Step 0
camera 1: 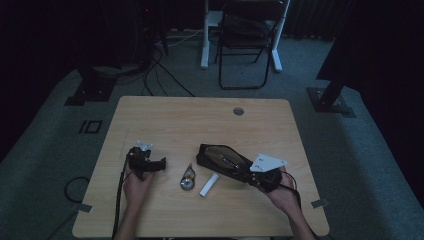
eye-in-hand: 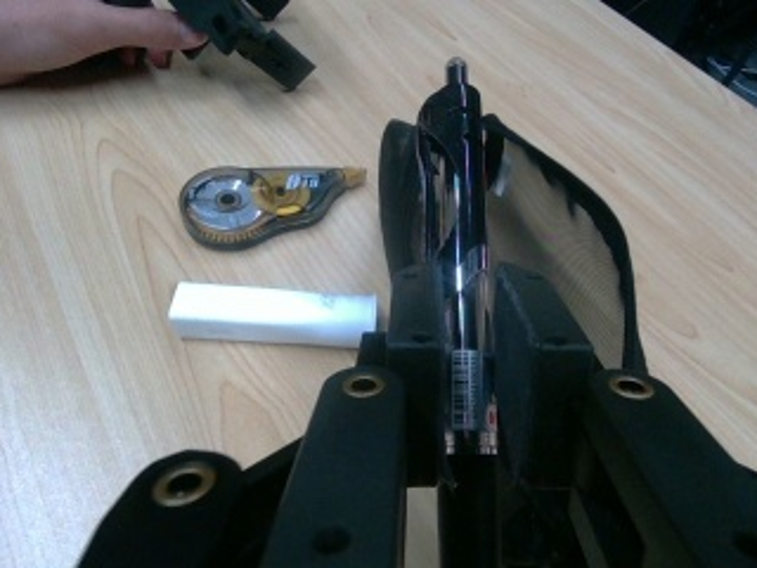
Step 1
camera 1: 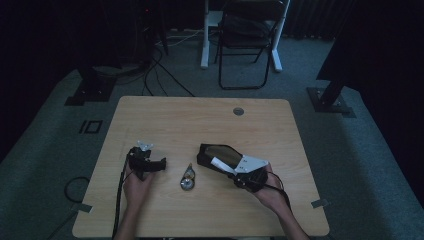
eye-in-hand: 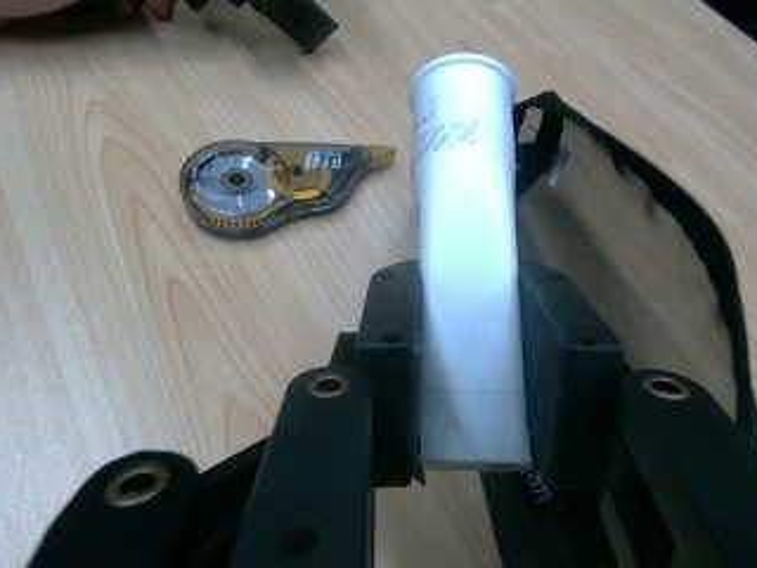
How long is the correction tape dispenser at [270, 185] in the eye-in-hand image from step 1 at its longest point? The length of the correction tape dispenser at [270, 185] in the eye-in-hand image from step 1 is about 74 mm.
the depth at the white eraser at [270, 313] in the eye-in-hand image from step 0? The white eraser at [270, 313] in the eye-in-hand image from step 0 appears at a camera distance of 224 mm.
